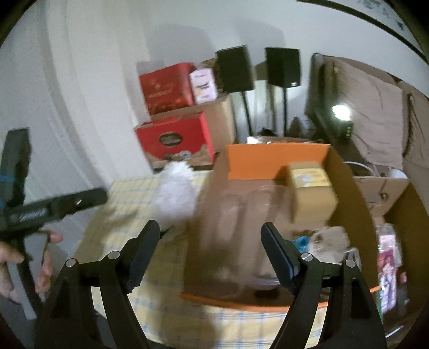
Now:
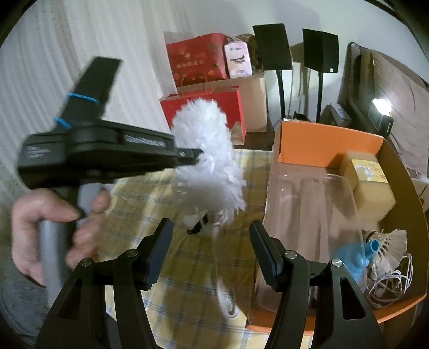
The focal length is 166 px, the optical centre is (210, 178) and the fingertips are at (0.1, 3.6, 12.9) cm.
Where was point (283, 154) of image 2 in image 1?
[231, 172]
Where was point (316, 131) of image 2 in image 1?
[257, 150]
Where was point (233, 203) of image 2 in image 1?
[186, 218]
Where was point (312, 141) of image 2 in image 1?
[255, 159]
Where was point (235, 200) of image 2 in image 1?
[188, 215]
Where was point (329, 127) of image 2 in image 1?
[270, 145]
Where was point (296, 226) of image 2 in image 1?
[240, 232]
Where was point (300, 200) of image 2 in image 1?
[245, 210]
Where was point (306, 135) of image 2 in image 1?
[249, 155]
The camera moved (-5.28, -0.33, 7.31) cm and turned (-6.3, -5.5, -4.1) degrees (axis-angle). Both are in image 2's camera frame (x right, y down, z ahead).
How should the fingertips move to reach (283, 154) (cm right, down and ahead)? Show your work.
In image 1: (231, 172)
Lens distortion: too large to triangulate
Depth by eye ~ 29.9 cm
Right of the camera ~ 14.3 cm
Down from the camera ~ -4.8 cm
From the fingertips = (right, down, depth) - fingertips = (14.3, -4.8, 29.9) - (0.1, 3.6, 12.9) = (14.2, -8.4, 17.0) cm
Between the fingers? no
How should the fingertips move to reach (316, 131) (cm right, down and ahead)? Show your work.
In image 1: (257, 150)
Lens distortion: too large to triangulate
Depth by eye ~ 24.0 cm
Right of the camera ~ 18.7 cm
Down from the camera ~ -8.4 cm
From the fingertips = (right, down, depth) - fingertips = (18.7, -8.4, 24.0) - (0.1, 3.6, 12.9) = (18.6, -12.0, 11.1) cm
Between the fingers? no
